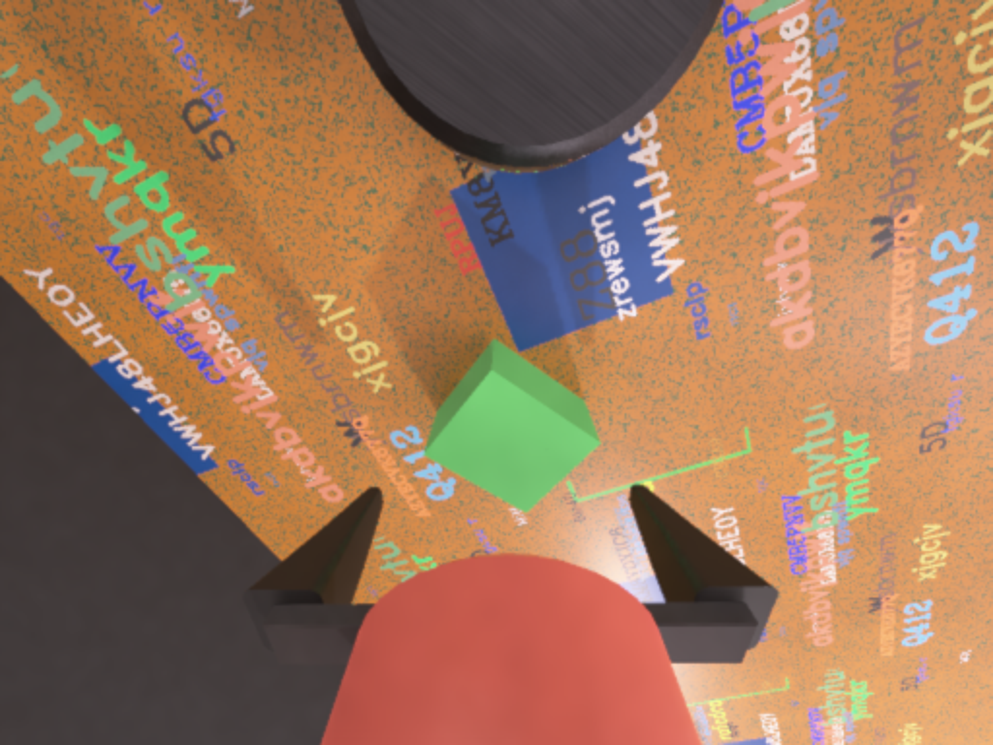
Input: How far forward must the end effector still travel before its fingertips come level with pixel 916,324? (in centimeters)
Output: 2.5 cm
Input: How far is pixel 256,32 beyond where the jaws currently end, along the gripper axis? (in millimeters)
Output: 24 mm
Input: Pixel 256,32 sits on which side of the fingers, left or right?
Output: left
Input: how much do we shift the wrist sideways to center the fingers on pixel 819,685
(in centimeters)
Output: 21.3 cm to the right
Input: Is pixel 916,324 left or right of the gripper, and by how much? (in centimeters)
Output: 15.4 cm to the right
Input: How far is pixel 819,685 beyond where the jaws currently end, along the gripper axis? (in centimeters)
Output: 3.4 cm
